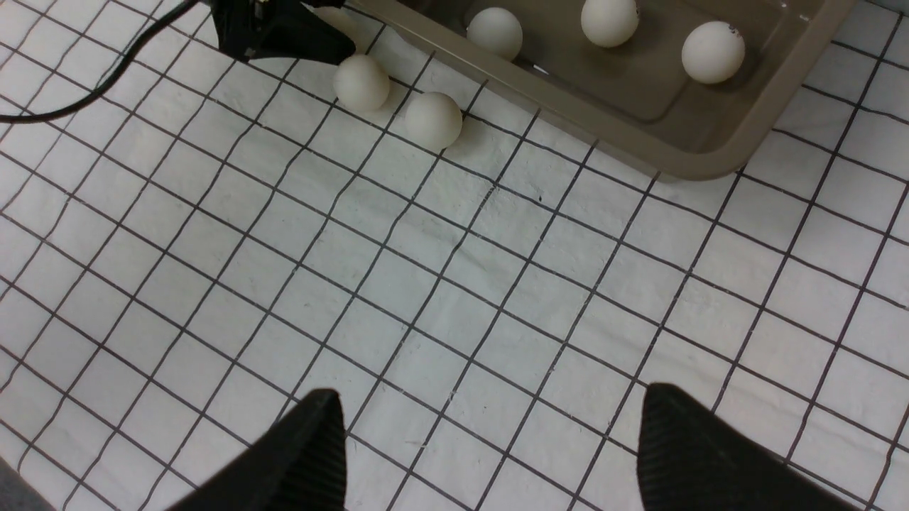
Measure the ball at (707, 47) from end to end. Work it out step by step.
Actual size ≈ 4.0 cm
Edges: (692, 31), (734, 74)
Size in pixels = sqrt((734 - 692)^2 + (74 - 31)^2) = 60 px
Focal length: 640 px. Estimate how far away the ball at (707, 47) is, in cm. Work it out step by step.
Distance from the camera = focal length * actual size / size in pixels = 640 * 4.0 / 60 = 42.7 cm
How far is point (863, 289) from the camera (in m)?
0.401
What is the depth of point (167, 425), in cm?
43.6
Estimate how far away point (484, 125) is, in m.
0.467
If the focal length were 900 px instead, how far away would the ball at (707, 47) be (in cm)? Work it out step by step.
Distance from the camera = focal length * actual size / size in pixels = 900 * 4.0 / 60 = 60.0 cm
